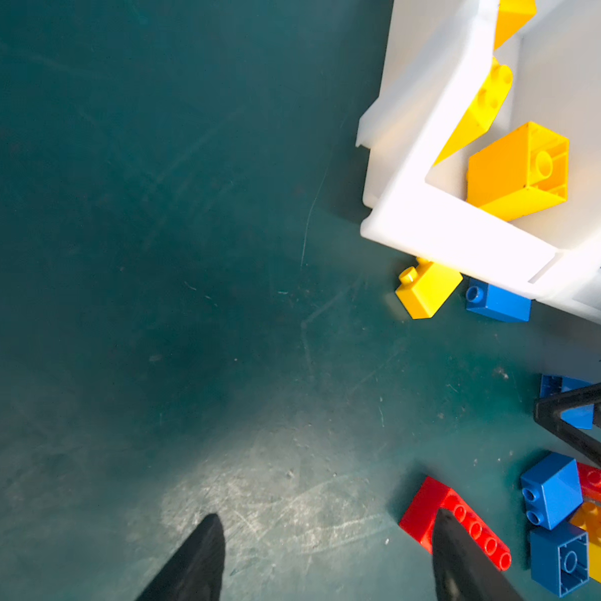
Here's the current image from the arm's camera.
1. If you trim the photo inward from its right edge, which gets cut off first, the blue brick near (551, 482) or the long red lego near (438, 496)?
The blue brick.
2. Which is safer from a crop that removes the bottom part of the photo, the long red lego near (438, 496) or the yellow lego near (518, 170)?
The yellow lego.
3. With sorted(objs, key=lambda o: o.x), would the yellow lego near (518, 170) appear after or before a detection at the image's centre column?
After.
